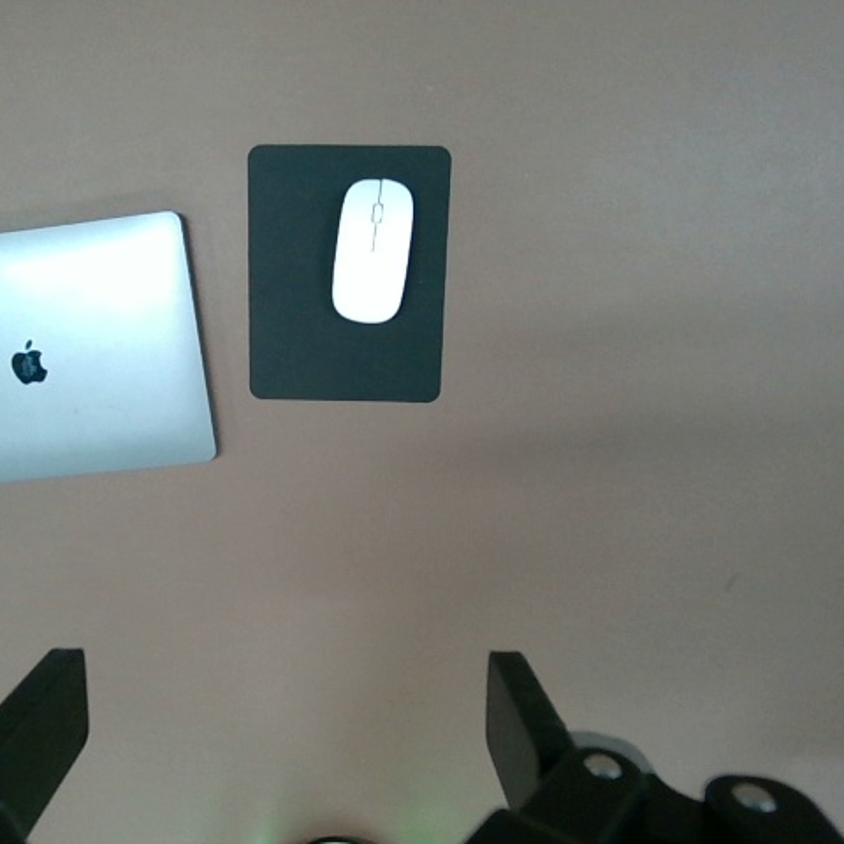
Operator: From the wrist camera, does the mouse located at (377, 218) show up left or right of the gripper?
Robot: Right.
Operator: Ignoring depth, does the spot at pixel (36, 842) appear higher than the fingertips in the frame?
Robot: No.
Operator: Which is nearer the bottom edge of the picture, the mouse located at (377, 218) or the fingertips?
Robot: The fingertips.
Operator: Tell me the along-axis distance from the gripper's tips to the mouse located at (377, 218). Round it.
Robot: Roughly 39 centimeters.
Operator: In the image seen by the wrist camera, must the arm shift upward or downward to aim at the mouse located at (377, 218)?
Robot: Up.
